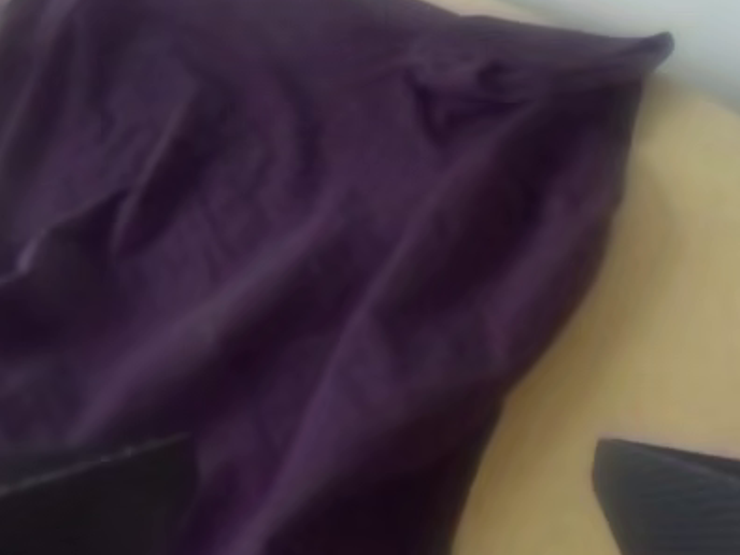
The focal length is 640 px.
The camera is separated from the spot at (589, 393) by 11.4 in.
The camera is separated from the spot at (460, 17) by 15.9 in.
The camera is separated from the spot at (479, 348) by 10.7 in.
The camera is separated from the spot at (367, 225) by 12.7 in.
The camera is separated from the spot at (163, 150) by 14.2 in.
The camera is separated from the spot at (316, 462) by 9.7 in.
